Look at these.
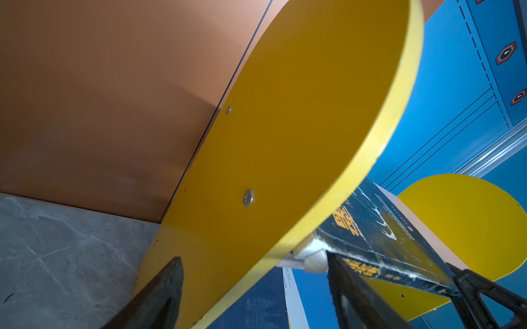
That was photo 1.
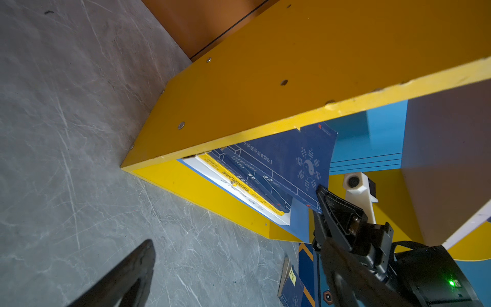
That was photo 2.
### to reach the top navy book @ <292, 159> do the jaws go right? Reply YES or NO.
YES

